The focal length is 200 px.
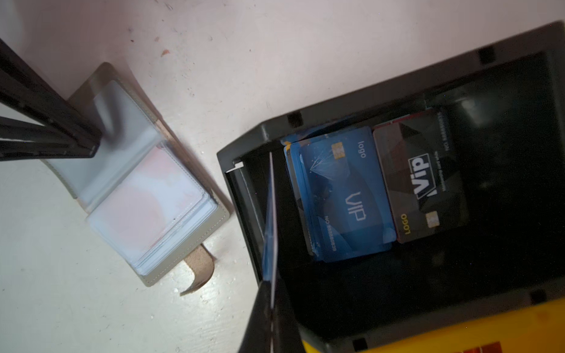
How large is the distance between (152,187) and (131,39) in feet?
0.405

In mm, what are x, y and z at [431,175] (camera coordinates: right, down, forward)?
(113, -1, 161)

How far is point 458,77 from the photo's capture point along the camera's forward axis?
0.277 ft

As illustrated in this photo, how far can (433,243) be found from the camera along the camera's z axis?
6.23 inches

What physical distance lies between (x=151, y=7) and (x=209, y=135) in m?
0.114

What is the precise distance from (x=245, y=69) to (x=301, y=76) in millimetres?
48

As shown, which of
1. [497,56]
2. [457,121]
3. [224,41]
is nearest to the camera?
[497,56]

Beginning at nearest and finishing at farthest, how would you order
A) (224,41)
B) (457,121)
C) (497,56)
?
(497,56) < (457,121) < (224,41)

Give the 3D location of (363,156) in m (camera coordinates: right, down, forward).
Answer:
(0.061, -0.014, 0.158)

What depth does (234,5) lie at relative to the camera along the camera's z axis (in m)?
0.171

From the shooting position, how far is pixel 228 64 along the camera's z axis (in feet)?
0.572

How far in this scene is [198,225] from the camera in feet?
0.603

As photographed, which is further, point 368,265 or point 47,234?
point 47,234

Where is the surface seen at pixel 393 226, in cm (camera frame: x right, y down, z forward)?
(8.6, 3.7, 16.4)

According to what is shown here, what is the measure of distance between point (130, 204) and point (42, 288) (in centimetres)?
12.9

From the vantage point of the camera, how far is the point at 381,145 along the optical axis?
0.515ft

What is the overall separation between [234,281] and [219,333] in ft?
0.173

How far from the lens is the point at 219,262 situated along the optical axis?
190mm

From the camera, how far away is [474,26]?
175 mm

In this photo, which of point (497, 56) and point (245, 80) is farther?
point (245, 80)

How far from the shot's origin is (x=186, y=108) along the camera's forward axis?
0.177 m

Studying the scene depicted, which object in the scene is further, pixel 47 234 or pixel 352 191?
pixel 47 234

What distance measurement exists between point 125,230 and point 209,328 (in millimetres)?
119
